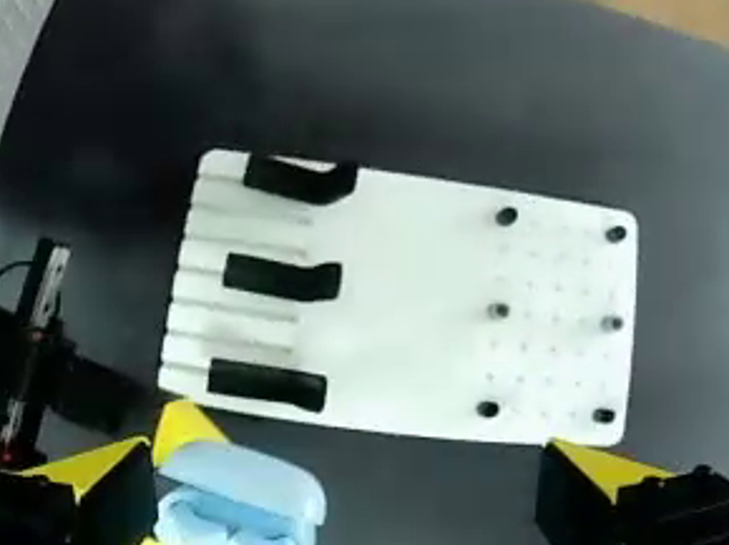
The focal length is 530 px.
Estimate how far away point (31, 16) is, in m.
0.335
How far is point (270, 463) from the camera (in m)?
0.142
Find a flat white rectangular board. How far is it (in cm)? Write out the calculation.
Pixel: (446, 310)
Edge pixels: (384, 434), (417, 177)
Apparent size = sqrt((417 - 384)**2 + (434 - 177)**2) = 259 px
Physical size ~ 16.1 cm
Distance from the camera = focal length * physical size / apparent size = 530 * 16.1 / 259 = 32.9 cm
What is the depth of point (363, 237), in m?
0.327
